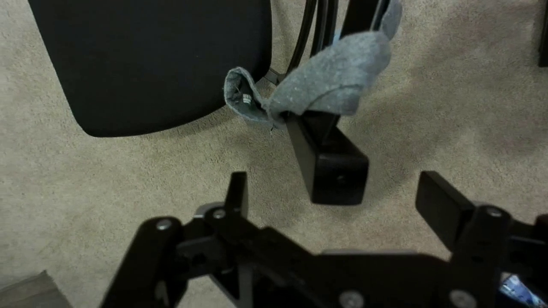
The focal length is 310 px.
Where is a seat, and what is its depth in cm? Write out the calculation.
Pixel: (145, 54)
Opposite edges: (55, 68), (268, 68)
Size in pixels = 268 - 55 = 213 px
Physical size ~ 40.2 cm
Distance from the camera = focal length * physical size / size in pixels = 310 * 40.2 / 213 = 58.5 cm
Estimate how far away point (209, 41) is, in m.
0.546
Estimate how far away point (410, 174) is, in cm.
106.2
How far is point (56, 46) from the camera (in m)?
0.578
